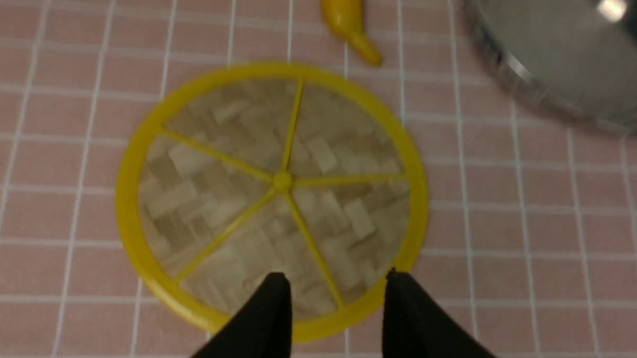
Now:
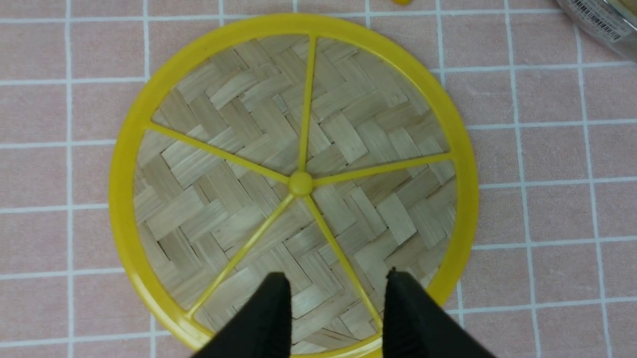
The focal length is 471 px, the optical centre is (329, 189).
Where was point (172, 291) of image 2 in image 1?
[161, 262]
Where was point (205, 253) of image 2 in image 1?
[195, 232]
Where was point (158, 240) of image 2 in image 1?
[154, 219]
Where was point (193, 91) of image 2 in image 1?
[200, 109]
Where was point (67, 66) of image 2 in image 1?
[96, 83]
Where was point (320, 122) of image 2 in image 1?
[302, 140]
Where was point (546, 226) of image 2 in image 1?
[486, 243]
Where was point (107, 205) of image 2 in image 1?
[114, 193]
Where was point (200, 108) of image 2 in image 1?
[203, 120]
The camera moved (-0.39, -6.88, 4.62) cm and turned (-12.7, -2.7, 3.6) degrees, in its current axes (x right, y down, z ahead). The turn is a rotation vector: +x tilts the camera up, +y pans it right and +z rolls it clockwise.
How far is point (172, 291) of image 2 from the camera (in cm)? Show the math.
Match in image 1: (161, 262)
Lens distortion: small
Without the rotation = (161, 262) rotated by (12.7, 2.7, -3.6) degrees = (189, 166)
Parallax in y = 166 - 291 = -125 px
Pixels from centre = 166 - 189 = -23 px
Depth = (focal length · move down - pixels from centre · move ahead) / parallax = (471 · (-6.88) - (-23) · 4.62) / (-125) = (-3240.48 - (-106.26)) / (-125) = -3134.22 / (-125) = 25.1 cm
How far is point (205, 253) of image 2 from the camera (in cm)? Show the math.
Match in image 1: (195, 232)
Lens distortion: small
Without the rotation = (195, 232) rotated by (12.7, 2.7, -3.6) degrees = (218, 135)
Parallax in y = 135 - 253 = -118 px
Pixels from centre = 135 - 189 = -54 px
Depth = (focal length · move down - pixels from centre · move ahead) / parallax = (471 · (-6.88) - (-54) · 4.62) / (-118) = (-3240.48 - (-249.48)) / (-118) = -2991 / (-118) = 25.3 cm
